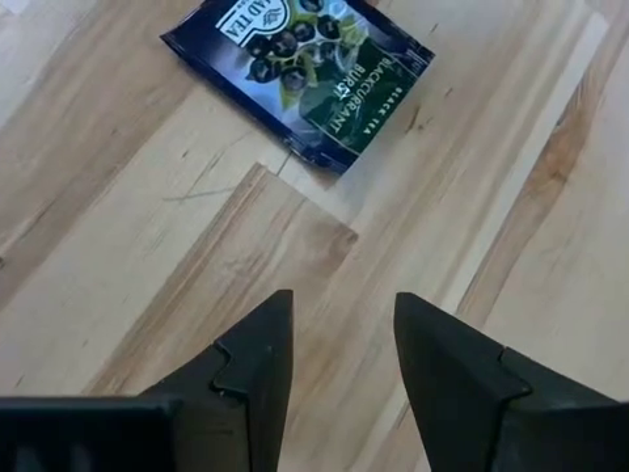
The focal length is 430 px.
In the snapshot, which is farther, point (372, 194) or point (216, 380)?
point (372, 194)

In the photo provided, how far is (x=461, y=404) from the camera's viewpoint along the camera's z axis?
70 mm

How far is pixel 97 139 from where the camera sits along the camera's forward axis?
131 mm

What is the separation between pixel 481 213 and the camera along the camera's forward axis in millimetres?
157

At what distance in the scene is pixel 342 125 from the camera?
14.7 cm

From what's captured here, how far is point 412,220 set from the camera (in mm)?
150

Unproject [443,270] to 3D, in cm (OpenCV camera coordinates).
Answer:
(4.6, 1.2, 15.0)

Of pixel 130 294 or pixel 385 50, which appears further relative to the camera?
pixel 385 50

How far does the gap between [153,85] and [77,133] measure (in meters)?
0.03

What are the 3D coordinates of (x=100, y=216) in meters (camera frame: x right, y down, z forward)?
(-0.064, -0.006, 0.127)

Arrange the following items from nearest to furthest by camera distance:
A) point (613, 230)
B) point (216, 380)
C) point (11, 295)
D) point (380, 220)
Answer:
point (216, 380)
point (11, 295)
point (380, 220)
point (613, 230)

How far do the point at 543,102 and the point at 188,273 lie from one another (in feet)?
0.50

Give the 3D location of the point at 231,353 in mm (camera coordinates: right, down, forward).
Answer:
(-14, 19, 70)

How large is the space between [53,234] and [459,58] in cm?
15.7

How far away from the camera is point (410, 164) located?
0.505 ft

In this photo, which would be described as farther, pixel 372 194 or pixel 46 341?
pixel 372 194

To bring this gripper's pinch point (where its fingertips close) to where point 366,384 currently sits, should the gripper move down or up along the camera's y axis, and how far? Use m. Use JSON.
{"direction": "down", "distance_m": 0.028}

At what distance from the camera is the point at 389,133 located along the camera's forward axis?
15.4cm

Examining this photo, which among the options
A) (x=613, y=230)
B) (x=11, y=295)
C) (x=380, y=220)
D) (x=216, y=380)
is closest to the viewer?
(x=216, y=380)

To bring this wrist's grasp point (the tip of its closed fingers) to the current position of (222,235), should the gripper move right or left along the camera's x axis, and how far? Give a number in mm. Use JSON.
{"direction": "left", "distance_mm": 39}

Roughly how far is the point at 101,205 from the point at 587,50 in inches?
8.04

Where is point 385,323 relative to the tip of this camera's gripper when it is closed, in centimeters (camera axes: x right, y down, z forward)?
(1.4, 0.9, 3.2)

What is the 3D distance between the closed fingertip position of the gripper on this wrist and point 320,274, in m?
0.03

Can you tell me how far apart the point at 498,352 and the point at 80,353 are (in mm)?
110

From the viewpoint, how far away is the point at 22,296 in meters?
0.12

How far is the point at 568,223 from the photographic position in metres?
0.17

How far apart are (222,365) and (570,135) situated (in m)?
0.17
